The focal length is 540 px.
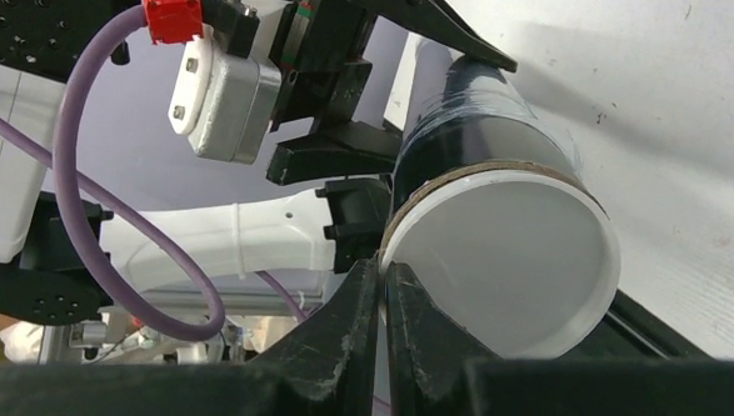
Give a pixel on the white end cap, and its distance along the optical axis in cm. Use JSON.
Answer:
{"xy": [510, 256], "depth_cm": 14.1}

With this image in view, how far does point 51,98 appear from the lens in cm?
31.3

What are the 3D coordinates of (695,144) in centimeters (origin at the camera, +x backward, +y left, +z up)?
(-34.8, -21.8, 4.2)

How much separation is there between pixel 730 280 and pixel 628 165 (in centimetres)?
11.1

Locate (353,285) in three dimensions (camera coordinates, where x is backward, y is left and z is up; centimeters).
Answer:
(-12.0, 0.3, -1.7)

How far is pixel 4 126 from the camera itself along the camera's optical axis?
316mm

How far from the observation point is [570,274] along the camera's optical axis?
0.471 feet

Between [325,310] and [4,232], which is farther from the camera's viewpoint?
[4,232]

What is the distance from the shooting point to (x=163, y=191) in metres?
0.777

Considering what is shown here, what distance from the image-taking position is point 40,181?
36.9 centimetres

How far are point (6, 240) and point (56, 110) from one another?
128 millimetres

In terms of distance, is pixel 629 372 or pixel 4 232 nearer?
pixel 629 372

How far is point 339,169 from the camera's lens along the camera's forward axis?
30.1cm

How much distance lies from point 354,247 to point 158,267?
0.167m

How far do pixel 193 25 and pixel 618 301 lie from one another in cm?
34.0

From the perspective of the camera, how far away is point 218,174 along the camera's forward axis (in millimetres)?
783

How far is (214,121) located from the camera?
0.678 ft

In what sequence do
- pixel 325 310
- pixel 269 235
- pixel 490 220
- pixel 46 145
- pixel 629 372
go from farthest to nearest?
pixel 269 235
pixel 46 145
pixel 490 220
pixel 325 310
pixel 629 372
